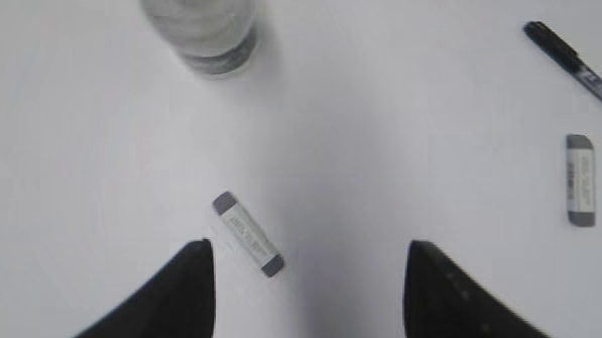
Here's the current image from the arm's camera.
> If I draw an arrow from the bottle at 197,0 to the gripper, does it point left or right?
right
> Pulled directly away from the camera, would the pen at 575,69 lead the way ahead of the bottle at 197,0?
yes
> If arms enter from the left and right edges of the photo and the nearer arm always does the grasp, should the left arm take the bottle at 197,0?
yes
> If a loop walks image rows from top to bottom, which of the pen at 575,69 or the bottle at 197,0 does it hit last?
the pen
